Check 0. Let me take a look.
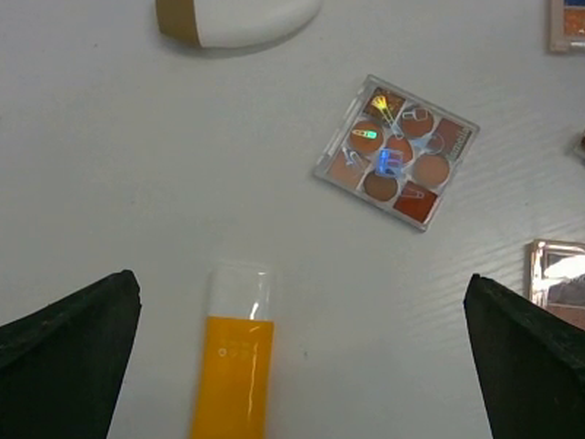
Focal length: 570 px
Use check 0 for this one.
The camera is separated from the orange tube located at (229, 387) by 292 mm.
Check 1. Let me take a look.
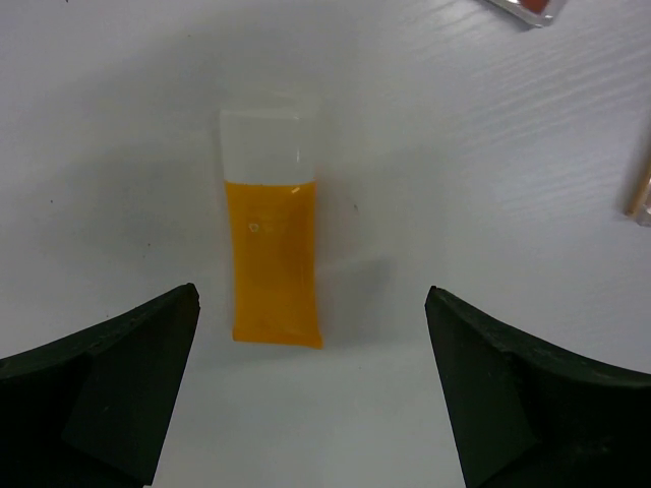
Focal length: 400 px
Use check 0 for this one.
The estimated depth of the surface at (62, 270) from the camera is 336 mm.
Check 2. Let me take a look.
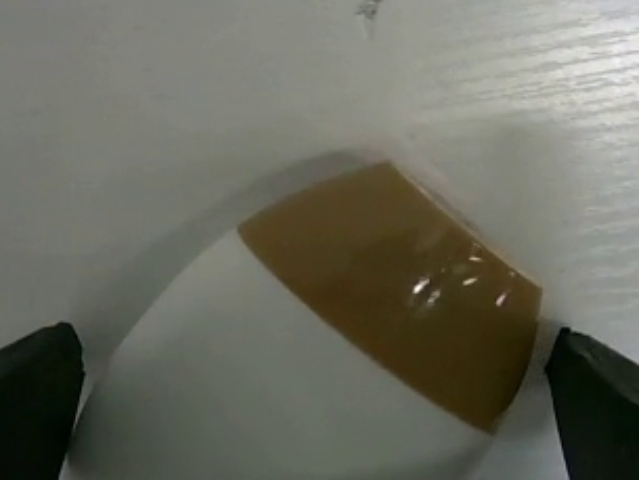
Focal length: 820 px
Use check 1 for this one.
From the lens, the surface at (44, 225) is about 191 mm away.
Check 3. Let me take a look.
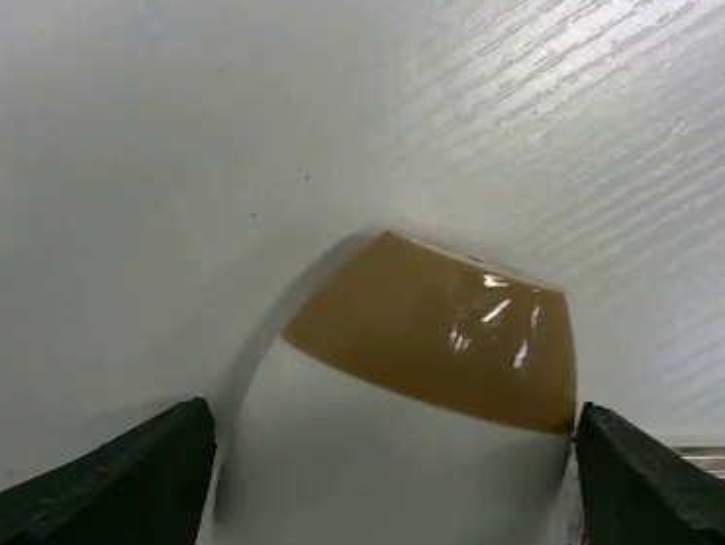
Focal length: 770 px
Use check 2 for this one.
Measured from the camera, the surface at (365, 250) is 133 mm away.
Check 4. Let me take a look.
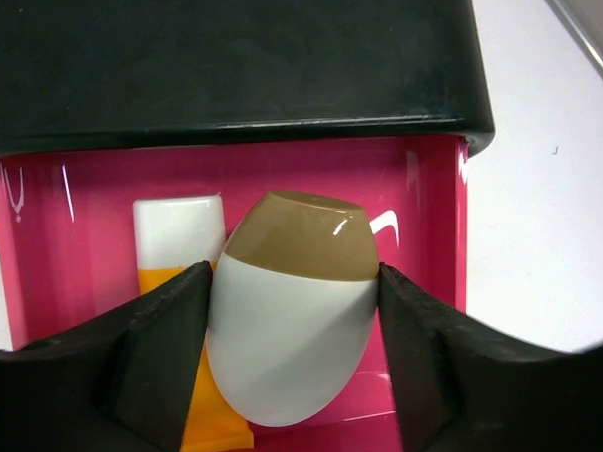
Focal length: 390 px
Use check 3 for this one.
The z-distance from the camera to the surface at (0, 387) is 152 mm.
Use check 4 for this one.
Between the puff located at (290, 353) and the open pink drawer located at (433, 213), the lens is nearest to the puff.
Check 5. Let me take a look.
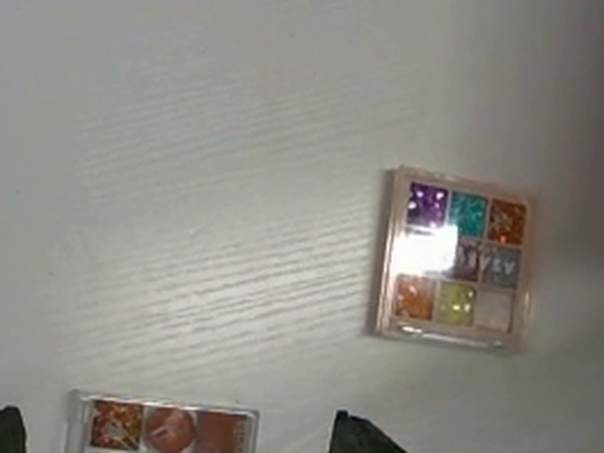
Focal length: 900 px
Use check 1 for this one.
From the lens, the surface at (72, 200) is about 184 mm away.
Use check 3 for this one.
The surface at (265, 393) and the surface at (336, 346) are 17 mm apart.
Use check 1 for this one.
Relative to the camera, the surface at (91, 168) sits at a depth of 176 mm.
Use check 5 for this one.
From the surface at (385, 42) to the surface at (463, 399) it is 155 mm.
